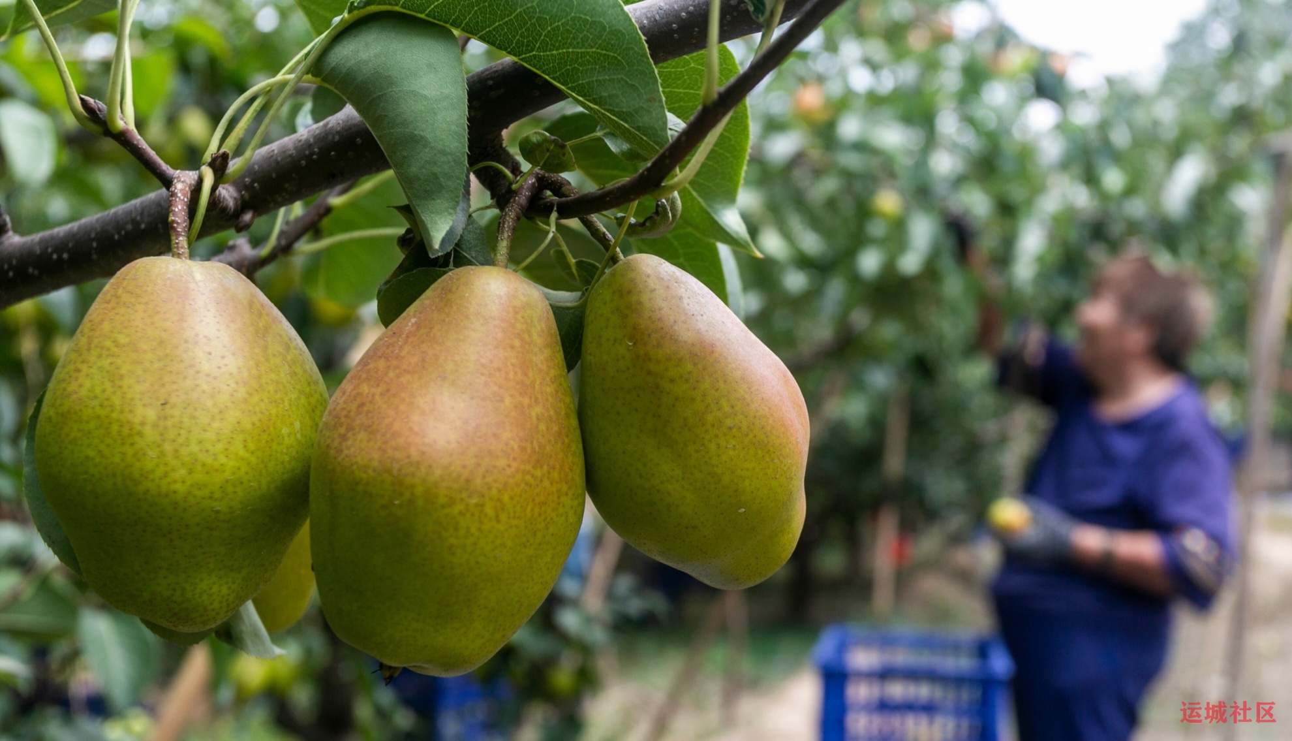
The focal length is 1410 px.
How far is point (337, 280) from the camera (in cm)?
48.7
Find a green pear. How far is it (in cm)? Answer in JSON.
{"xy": [450, 477], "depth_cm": 33.7}
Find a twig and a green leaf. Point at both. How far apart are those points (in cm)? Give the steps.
Twig: pixel (283, 238), depth ~ 44.4 cm
Green leaf: pixel (408, 111), depth ~ 35.6 cm
Gap in the image plane ~ 5.9 cm
Depth gap = 44.4 - 35.6 = 8.8 cm
Distance = sqrt(gap in the image plane**2 + depth gap**2) = sqrt(5.9**2 + 8.8**2) = 10.6 cm
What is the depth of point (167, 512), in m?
0.340
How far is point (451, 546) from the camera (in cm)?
33.8
